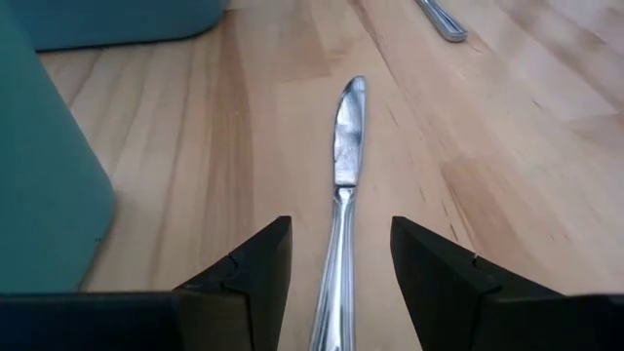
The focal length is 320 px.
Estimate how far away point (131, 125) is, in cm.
22.4
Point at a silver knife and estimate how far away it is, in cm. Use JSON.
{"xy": [334, 331], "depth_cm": 12.6}
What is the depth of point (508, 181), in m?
0.173
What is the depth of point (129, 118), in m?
0.229
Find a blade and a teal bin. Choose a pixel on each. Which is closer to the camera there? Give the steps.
Blade: at (352, 108), depth ~ 21.5 cm
Teal bin: at (57, 201), depth ~ 12.8 cm
Comparison: 12.8 < 21.5
Closer to the camera: teal bin
